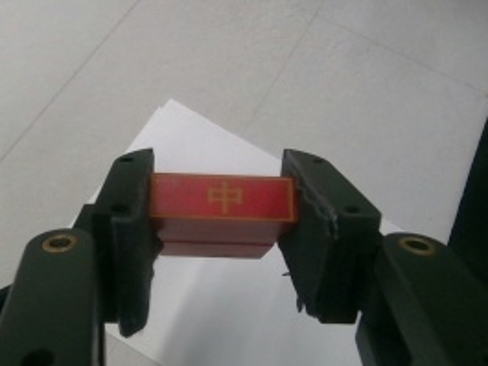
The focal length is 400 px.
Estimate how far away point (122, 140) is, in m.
0.194
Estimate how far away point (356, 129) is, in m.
0.204
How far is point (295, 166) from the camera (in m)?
0.093
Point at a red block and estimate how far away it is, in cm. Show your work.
Location: (223, 216)
Opposite edges: (152, 213), (298, 218)
Size in the image = √((298 − 152)² + (218 − 213)²) = 146 px
True size ≈ 3.2 cm
Depth = focal length × true size / size in the image = 400 × 3.2 / 146 = 8.8 cm
